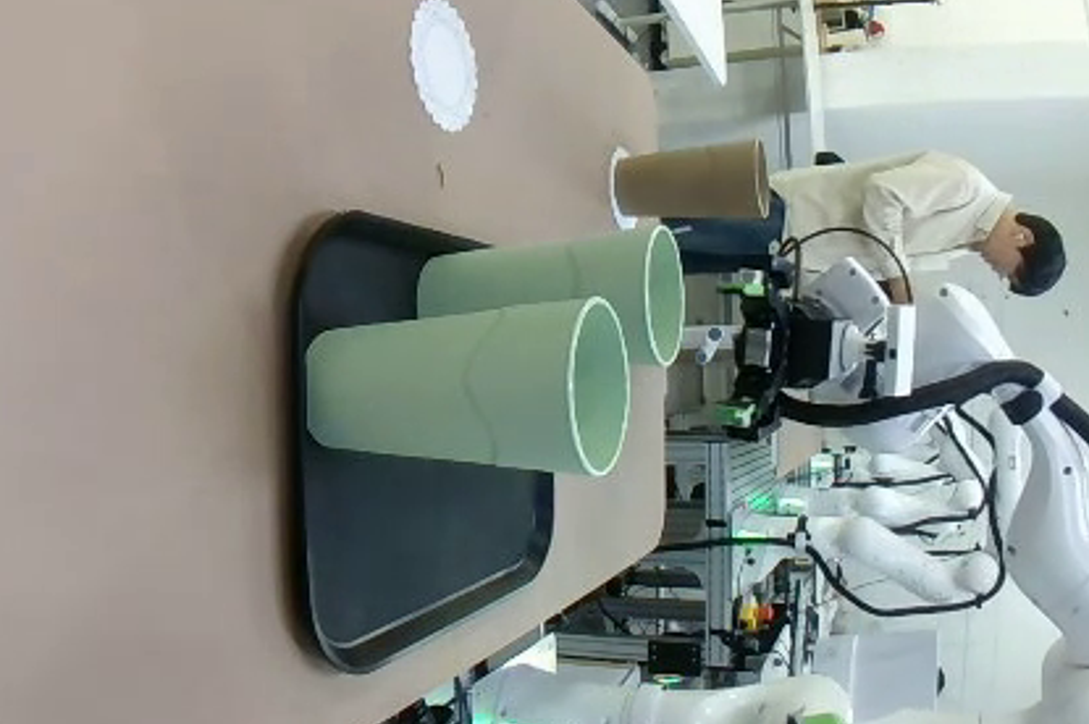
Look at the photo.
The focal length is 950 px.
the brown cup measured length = 17 centimeters
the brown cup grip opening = 8 centimeters
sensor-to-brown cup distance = 97 centimeters
